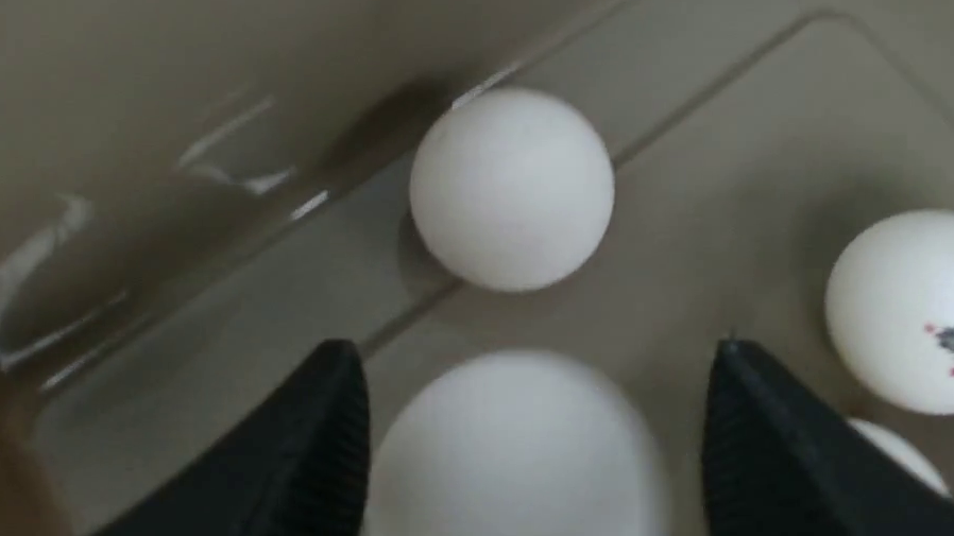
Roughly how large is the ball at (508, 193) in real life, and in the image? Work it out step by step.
Physical span: about 4.0 cm
Endpoints: (421, 237), (603, 146)
Span in the image = sqrt((603 - 421)^2 + (237 - 146)^2) = 203 px
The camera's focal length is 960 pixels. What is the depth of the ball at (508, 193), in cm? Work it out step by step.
Distance = focal length * physical span / span in the image = 960 * 4.0 / 203 = 18.9 cm
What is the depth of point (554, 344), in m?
0.200
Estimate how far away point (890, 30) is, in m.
0.249
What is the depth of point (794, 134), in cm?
23.1
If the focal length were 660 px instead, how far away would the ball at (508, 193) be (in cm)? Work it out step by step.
Distance = focal length * physical span / span in the image = 660 * 4.0 / 203 = 13.0 cm
